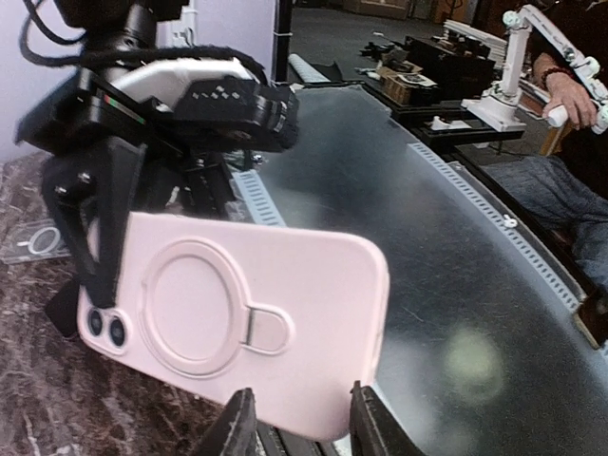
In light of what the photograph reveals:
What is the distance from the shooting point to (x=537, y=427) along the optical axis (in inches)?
9.73

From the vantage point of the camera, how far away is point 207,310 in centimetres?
11.9

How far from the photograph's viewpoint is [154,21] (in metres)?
0.19

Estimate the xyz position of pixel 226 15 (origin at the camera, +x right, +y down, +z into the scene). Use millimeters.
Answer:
(-156, -477, 610)

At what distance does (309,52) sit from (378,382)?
3957mm

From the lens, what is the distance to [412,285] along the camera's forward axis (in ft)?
1.26

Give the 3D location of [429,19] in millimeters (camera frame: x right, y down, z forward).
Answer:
(2816, -4424, 5499)

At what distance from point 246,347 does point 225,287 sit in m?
0.02

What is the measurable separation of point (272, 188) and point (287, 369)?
1.345ft

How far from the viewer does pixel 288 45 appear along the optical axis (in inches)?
27.62

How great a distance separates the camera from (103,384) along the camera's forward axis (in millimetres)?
264

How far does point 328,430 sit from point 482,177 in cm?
64.1

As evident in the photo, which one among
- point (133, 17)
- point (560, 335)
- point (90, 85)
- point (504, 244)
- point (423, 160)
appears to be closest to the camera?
point (90, 85)

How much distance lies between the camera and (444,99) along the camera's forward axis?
3047 mm

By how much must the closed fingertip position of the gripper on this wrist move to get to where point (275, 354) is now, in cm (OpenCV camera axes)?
(-0.9, -1.2, 1.2)

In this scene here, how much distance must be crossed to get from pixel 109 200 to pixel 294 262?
0.09 metres

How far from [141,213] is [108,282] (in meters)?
0.04

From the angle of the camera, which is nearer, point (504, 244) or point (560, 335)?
point (560, 335)

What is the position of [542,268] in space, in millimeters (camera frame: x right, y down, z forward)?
(399, 63, 421)

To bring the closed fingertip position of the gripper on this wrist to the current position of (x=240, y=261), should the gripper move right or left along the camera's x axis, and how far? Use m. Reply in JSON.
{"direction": "left", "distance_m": 0.022}

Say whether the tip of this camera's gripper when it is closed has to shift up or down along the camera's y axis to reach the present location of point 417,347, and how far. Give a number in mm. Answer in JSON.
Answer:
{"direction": "down", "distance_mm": 75}

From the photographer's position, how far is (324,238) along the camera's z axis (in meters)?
0.10

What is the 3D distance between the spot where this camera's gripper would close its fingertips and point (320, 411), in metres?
0.01

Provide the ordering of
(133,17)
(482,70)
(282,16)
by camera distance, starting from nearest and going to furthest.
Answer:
(133,17), (282,16), (482,70)

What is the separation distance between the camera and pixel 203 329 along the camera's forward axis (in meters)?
0.12

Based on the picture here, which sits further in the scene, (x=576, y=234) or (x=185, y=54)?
(x=576, y=234)

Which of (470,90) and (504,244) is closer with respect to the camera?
(504,244)
